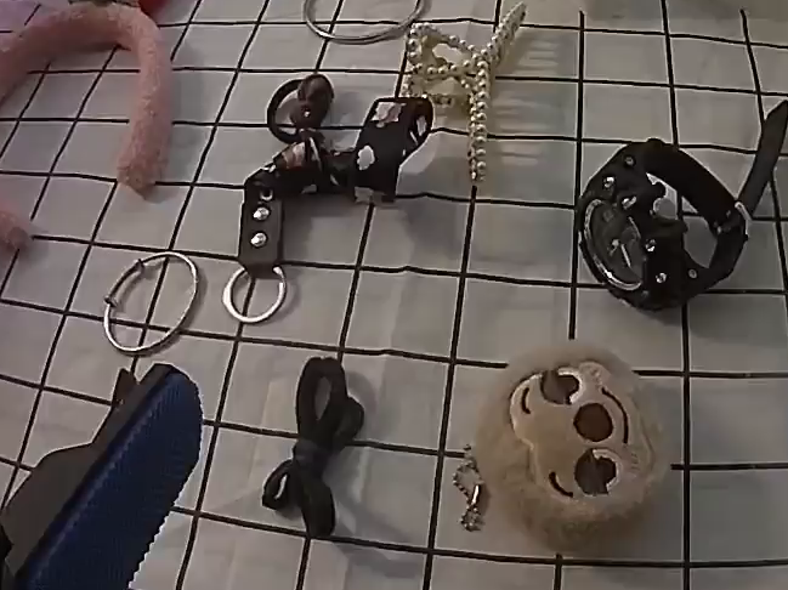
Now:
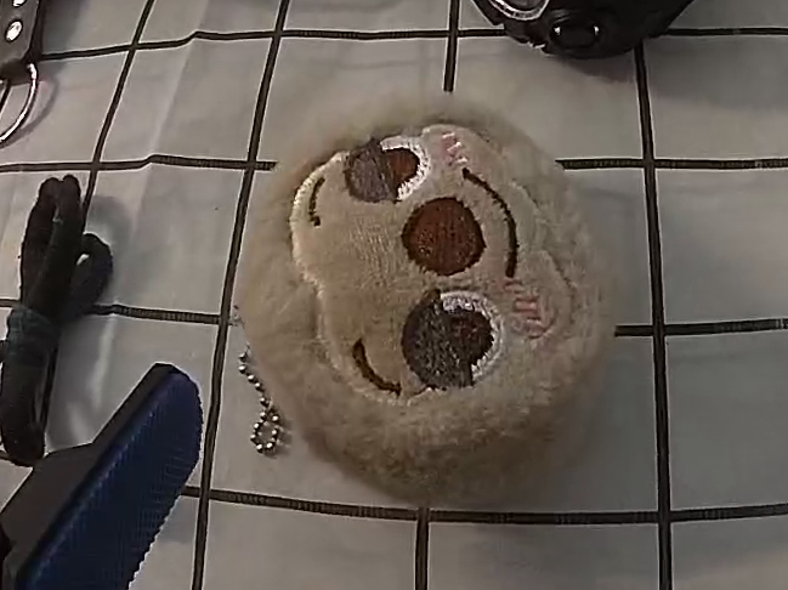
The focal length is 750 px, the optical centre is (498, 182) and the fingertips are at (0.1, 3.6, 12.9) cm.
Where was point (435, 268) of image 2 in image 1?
[590, 438]
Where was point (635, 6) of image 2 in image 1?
[688, 289]
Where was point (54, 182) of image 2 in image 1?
[319, 360]
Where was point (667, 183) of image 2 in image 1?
[696, 387]
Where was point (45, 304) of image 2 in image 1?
[323, 440]
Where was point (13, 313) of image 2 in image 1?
[298, 444]
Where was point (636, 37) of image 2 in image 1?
[684, 299]
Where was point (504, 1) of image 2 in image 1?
[611, 276]
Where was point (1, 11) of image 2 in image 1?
[245, 221]
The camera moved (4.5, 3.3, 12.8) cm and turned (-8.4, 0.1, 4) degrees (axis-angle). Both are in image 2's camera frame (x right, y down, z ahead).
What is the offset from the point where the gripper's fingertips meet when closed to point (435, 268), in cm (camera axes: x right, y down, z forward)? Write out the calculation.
In image 1: (590, 438)
Lens distortion: small
With the camera's turn undone = (590, 438) rotated by (8.4, -0.1, -4) degrees = (599, 314)
Shift in x = 599 - 435 = 164 px
Pixels from centre = 599 - 498 = 101 px
Depth = (focal length * move right - pixels from centre * move ahead) / shift = (750 * 4.5 - 101 * 12.8) / 164 = (3375 - 1292.8) / 164 = 2082.2 / 164 = 12.7 cm
Right of the camera = (x - centre x) * depth / focal length = (435 - 498) * 12.7 / 750 = -1.1 cm
Down from the camera = (y - centre y) * depth / focal length = (268 - 182) * 12.7 / 750 = 1.5 cm
From the fingertips = (right, down, depth) - fingertips = (-1.1, 1.5, 12.7) - (0.1, 3.6, 12.9) = (-1.2, -2.1, -0.2) cm
Between the fingers? no
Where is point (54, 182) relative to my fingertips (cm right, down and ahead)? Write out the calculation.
In image 1: (319, 360)
Lens distortion: too large to triangulate
Estimated depth: about 16.6 cm
Right of the camera: about -11.3 cm
Down from the camera: about 0.0 cm
From the fingertips = (right, down, depth) - fingertips = (-11.3, 0.0, 16.6) - (0.1, 3.6, 12.9) = (-11.4, -3.6, 3.7) cm
Between the fingers? no
